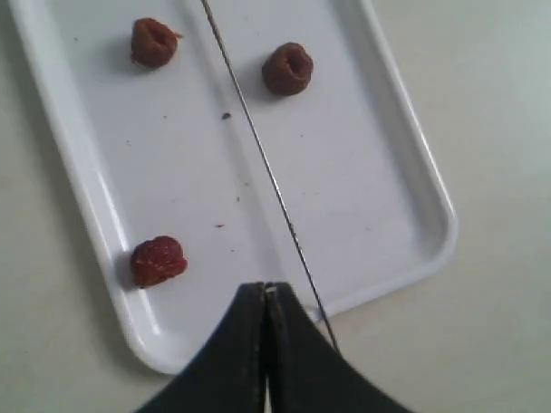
The distance separating the metal skewer from the fingertips is 19.7 centimeters.
With respect to the gripper tips, the lateral displacement of the tray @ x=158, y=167 is 6.0 centimeters to the left.
The tray sits 25.3 centimeters from the camera.
